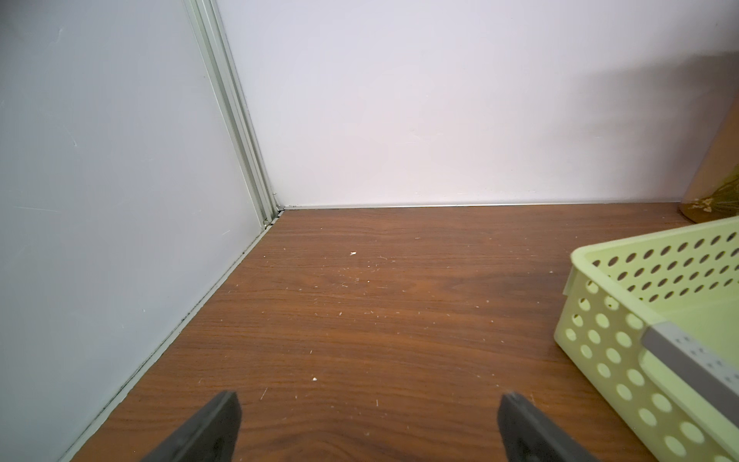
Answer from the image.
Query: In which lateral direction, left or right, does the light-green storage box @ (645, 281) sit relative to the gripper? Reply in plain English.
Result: To center on the light-green storage box @ (645, 281), the arm must translate right.
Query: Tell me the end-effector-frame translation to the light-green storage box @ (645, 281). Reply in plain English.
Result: In the tool frame, the offset from the fingertips to the light-green storage box @ (645, 281) is 224 millimeters to the right, 28 millimeters down and 115 millimeters forward.
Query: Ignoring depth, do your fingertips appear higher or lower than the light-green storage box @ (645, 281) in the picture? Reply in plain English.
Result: In the picture, the fingertips appear lower than the light-green storage box @ (645, 281).
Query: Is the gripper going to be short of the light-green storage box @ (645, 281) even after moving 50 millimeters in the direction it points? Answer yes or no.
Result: yes
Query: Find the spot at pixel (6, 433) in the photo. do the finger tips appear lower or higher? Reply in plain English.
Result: In the photo, the finger tips appear higher than the spot at pixel (6, 433).
